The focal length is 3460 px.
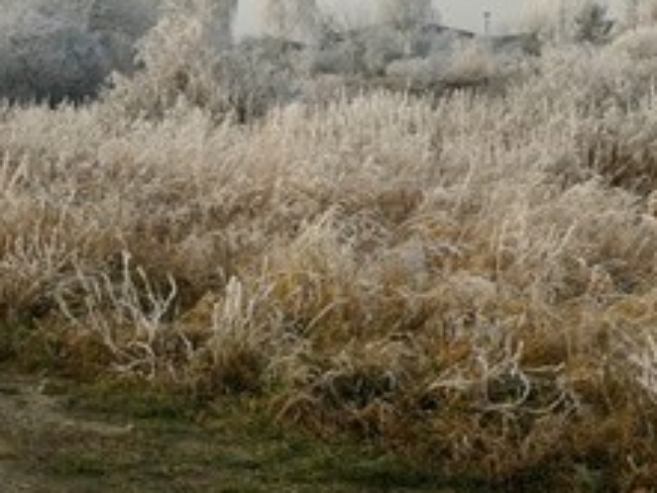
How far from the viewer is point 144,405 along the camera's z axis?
786cm

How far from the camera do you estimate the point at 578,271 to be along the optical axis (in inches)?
359

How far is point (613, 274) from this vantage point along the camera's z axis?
9654 millimetres

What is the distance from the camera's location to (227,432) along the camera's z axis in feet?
24.9

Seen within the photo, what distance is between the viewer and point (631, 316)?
8.28 metres

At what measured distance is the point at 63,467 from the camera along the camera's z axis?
7.19 meters

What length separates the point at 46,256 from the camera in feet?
29.5

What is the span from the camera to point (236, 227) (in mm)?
9813
